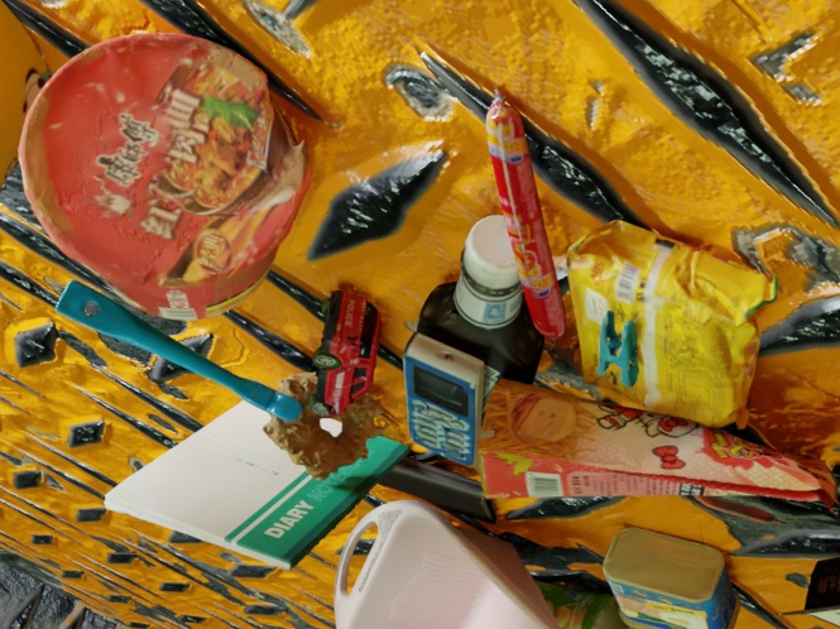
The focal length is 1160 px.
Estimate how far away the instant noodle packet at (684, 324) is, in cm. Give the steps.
Edges: (568, 293), (759, 343)
Physical span: about 10.7 cm
Span in the image = sqrt((759 - 568)^2 + (343 - 293)^2) = 197 px
Depth = focal length * physical span / span in the image = 1160 * 10.7 / 197 = 63.0 cm
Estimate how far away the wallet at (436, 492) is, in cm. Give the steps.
Edges: (382, 474), (495, 516)
Physical span: about 10.6 cm
Span in the image = sqrt((495 - 382)^2 + (516 - 474)^2) = 121 px
Depth = focal length * physical span / span in the image = 1160 * 10.6 / 121 = 101.6 cm
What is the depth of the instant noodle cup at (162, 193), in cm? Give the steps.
Edges: (19, 165), (308, 165)
Physical span: about 15.7 cm
Span in the image = 308 - 19 = 289 px
Depth = focal length * physical span / span in the image = 1160 * 15.7 / 289 = 63.0 cm
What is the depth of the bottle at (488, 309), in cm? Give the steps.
Edges: (500, 215), (433, 339)
Physical span: about 8.6 cm
Span in the image = sqrt((500 - 433)^2 + (339 - 215)^2) = 141 px
Depth = focal length * physical span / span in the image = 1160 * 8.6 / 141 = 70.8 cm
